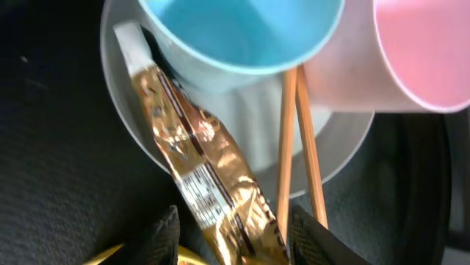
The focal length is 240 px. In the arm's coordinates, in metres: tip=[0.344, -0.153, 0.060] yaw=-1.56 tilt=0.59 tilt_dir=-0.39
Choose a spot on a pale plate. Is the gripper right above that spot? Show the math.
Pale plate: pixel (330, 140)
Going straight down, the gripper lands at: (221, 205)
Error right in the picture ≈ 0.089 m
Error up in the picture ≈ 0.037 m
Picture right, in the arm's axes = (cos(yaw), sin(yaw)) = (cos(-1.56), sin(-1.56)) = (0.011, -1.000)
Picture up, in the arm's axes = (-sin(yaw), cos(yaw)) = (1.000, 0.011)
Move = error right × picture right + error up × picture up = 0.089 × (0.011, -1.000) + 0.037 × (1.000, 0.011) = (0.038, -0.089) m
Goal = tip + move = (0.344, -0.153) + (0.038, -0.089) = (0.382, -0.242) m
Length of the move = √(0.038² + (-0.089)²) = 0.097 m
Lined up (within 0.02 m)? 0.097 ≥ 0.02, so no
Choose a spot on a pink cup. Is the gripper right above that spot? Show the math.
Pink cup: pixel (422, 51)
Going straight down, the gripper lands at: (221, 205)
Error right in the picture ≈ 0.104 m
Error up in the picture ≈ 0.082 m
Picture right, in the arm's axes = (cos(yaw), sin(yaw)) = (cos(-1.56), sin(-1.56)) = (0.011, -1.000)
Picture up, in the arm's axes = (-sin(yaw), cos(yaw)) = (1.000, 0.011)
Move = error right × picture right + error up × picture up = 0.104 × (0.011, -1.000) + 0.082 × (1.000, 0.011) = (0.083, -0.103) m
Goal = tip + move = (0.344, -0.153) + (0.083, -0.103) = (0.427, -0.256) m
Length of the move = √(0.083² + (-0.103)²) = 0.132 m
Lined up (within 0.02 m)? 0.132 ≥ 0.02, so no
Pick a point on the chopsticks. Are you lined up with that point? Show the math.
Chopsticks: pixel (286, 147)
Going straight down, the gripper lands at: (221, 205)
Error right in the picture ≈ 0.042 m
Error up in the picture ≈ 0.030 m
Picture right, in the arm's axes = (cos(yaw), sin(yaw)) = (cos(-1.56), sin(-1.56)) = (0.011, -1.000)
Picture up, in the arm's axes = (-sin(yaw), cos(yaw)) = (1.000, 0.011)
Move = error right × picture right + error up × picture up = 0.042 × (0.011, -1.000) + 0.030 × (1.000, 0.011) = (0.030, -0.042) m
Goal = tip + move = (0.344, -0.153) + (0.030, -0.042) = (0.374, -0.195) m
Length of the move = √(0.030² + (-0.042)²) = 0.052 m
Lined up (within 0.02 m)? 0.052 ≥ 0.02, so no
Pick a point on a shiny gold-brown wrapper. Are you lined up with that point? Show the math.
Shiny gold-brown wrapper: pixel (198, 154)
Going straight down, the gripper lands at: (221, 205)
Error right in the picture ≈ -0.012 m
Error up in the picture ≈ 0.025 m
Picture right, in the arm's axes = (cos(yaw), sin(yaw)) = (cos(-1.56), sin(-1.56)) = (0.011, -1.000)
Picture up, in the arm's axes = (-sin(yaw), cos(yaw)) = (1.000, 0.011)
Move = error right × picture right + error up × picture up = -0.012 × (0.011, -1.000) + 0.025 × (1.000, 0.011) = (0.025, 0.012) m
Goal = tip + move = (0.344, -0.153) + (0.025, 0.012) = (0.369, -0.141) m
Length of the move = √(0.025² + 0.012²) = 0.028 m
Lined up (within 0.02 m)? 0.028 ≥ 0.02, so no
